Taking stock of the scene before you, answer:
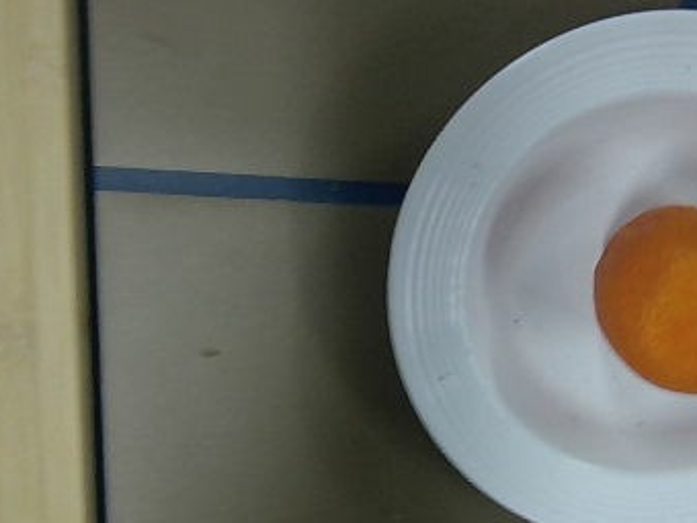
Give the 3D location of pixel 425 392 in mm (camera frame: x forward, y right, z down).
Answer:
(380, 31, 53)

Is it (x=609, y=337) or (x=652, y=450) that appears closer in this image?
(x=609, y=337)

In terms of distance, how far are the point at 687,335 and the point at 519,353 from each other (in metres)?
0.083

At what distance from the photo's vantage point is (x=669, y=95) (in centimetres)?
35.7

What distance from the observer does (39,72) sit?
1.227 feet

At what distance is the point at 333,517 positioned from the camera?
1.408 feet

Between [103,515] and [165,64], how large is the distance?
0.198 meters

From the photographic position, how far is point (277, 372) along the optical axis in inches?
16.30

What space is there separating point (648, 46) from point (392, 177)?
11.4 centimetres

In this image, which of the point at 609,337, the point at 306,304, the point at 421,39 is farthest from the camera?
the point at 306,304

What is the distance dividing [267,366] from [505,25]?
173 mm

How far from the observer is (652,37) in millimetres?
346

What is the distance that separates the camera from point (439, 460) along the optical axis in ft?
1.385

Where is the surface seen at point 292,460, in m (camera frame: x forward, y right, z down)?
(0.423, -0.025, 0.088)

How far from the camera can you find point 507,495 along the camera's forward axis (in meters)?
0.390

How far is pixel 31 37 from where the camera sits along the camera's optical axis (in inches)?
14.61

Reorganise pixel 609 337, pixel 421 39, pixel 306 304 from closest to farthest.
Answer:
pixel 609 337 → pixel 421 39 → pixel 306 304

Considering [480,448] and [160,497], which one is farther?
[160,497]

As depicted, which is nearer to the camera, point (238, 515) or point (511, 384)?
point (511, 384)

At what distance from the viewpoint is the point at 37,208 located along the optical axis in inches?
15.19

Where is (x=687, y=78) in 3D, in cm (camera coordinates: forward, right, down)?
(35.2, 12.8, -6.9)

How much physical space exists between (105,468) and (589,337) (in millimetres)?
218

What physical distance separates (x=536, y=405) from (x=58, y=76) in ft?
0.752
